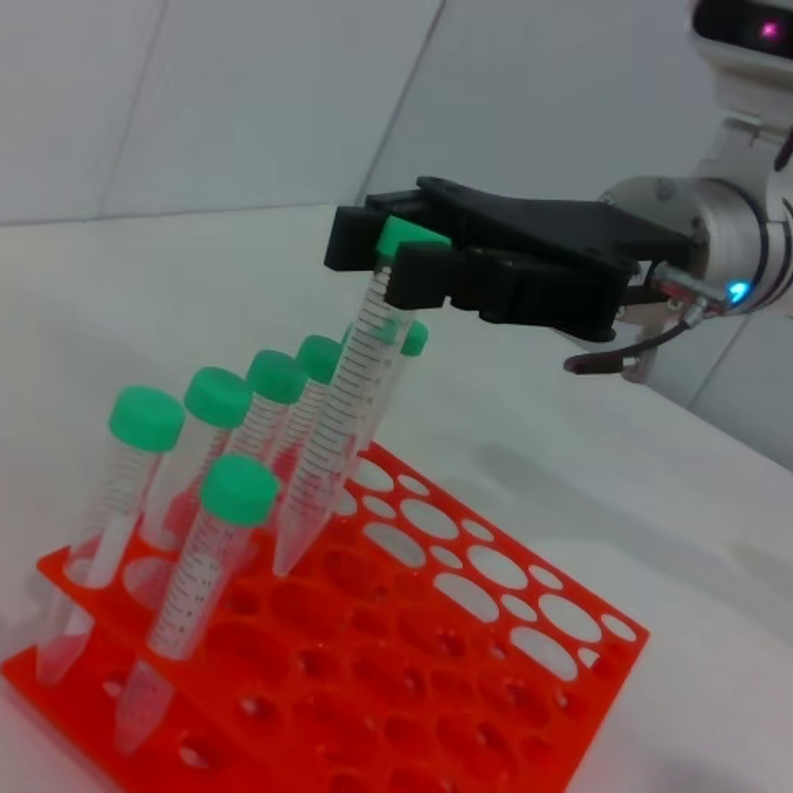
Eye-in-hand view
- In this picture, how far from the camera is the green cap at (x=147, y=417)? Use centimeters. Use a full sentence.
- The range from the camera to the green cap at (x=147, y=417) is 29.6 centimeters.
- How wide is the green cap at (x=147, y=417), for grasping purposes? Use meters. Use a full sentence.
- The green cap at (x=147, y=417) is approximately 0.021 meters in width.
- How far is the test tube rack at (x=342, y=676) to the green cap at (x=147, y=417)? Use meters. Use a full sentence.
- The Euclidean distance from the test tube rack at (x=342, y=676) to the green cap at (x=147, y=417) measures 0.110 meters.
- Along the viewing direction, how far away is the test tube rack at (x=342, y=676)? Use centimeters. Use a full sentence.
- The depth of the test tube rack at (x=342, y=676) is 33.3 centimeters.
